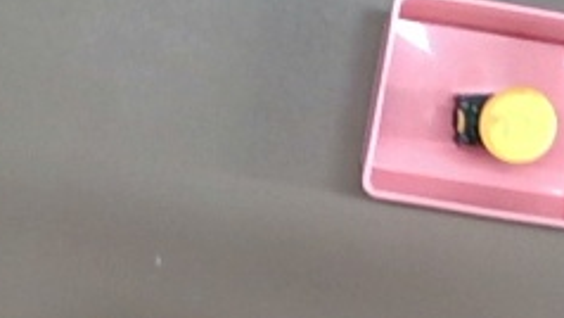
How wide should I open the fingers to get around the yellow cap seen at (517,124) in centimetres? about 3.6cm
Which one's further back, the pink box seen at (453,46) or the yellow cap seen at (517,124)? the pink box
